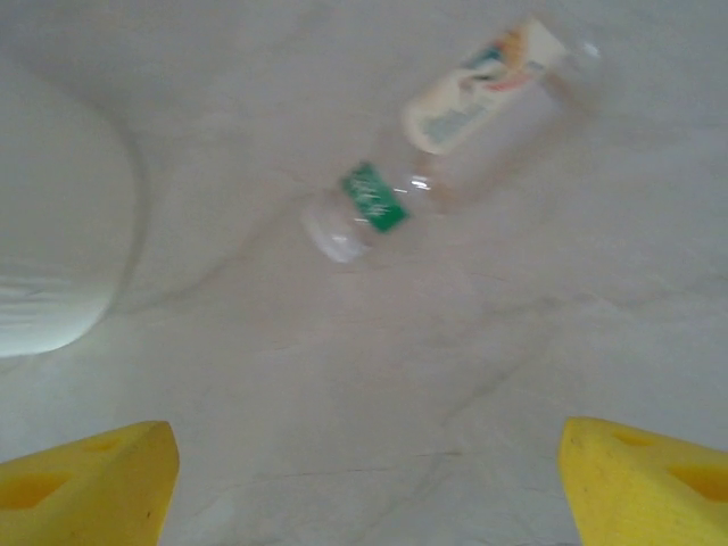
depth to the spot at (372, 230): 9.5 in
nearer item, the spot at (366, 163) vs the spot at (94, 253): The spot at (366, 163)
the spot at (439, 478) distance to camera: 9.8 in
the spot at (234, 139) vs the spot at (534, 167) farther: The spot at (234, 139)
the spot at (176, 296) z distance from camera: 13.1 in
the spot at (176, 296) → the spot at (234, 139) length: 4.9 in
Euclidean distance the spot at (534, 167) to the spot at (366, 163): 3.8 in
